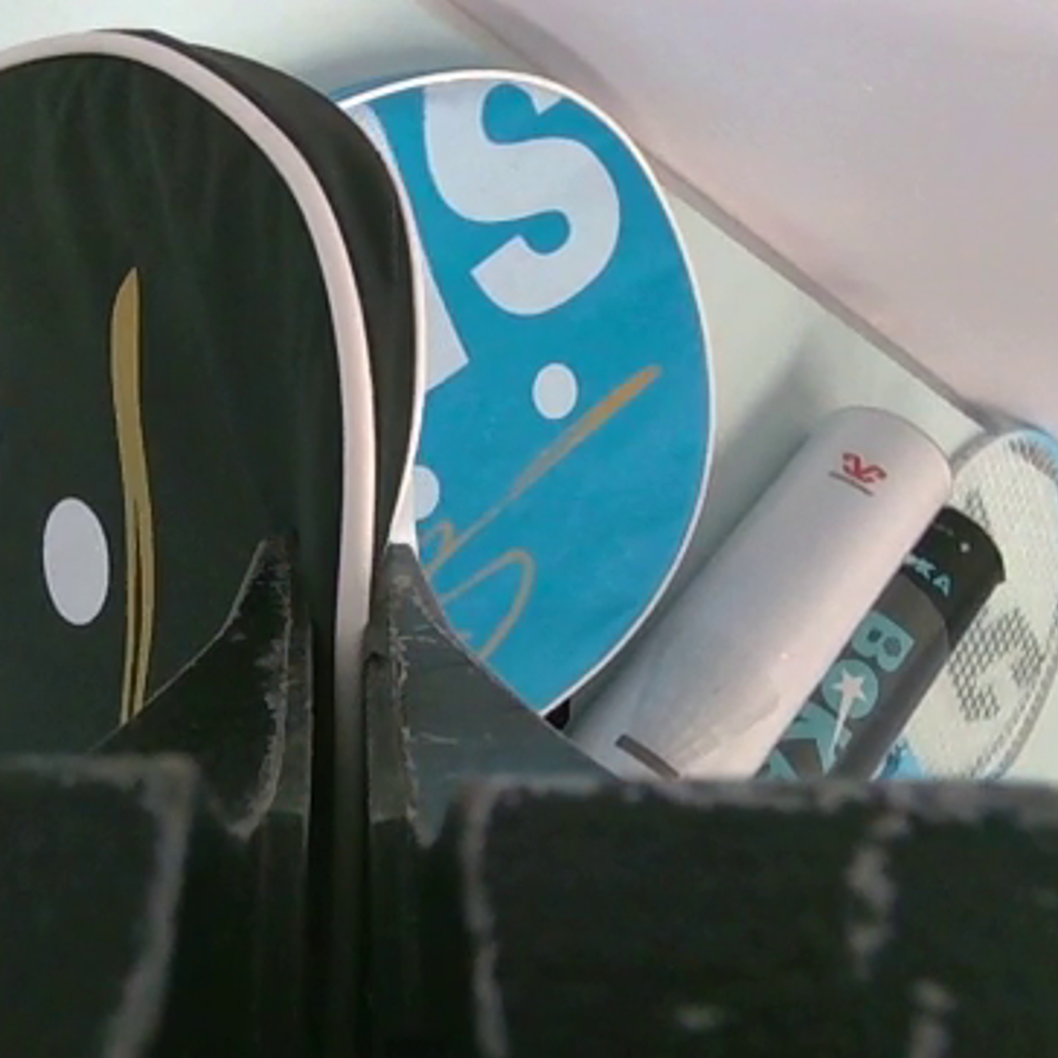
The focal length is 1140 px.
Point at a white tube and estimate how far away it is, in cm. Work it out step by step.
Position in the image: (696, 707)
Opposite edges: (713, 558), (832, 656)
Size in pixels = sqrt((832 - 713)**2 + (656 - 558)**2) = 154 px
True size ~ 6.2 cm
Depth = focal length * true size / size in pixels = 1140 * 6.2 / 154 = 45.9 cm
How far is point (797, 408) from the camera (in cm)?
55.0
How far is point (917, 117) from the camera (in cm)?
39.8
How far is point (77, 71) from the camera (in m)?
0.17
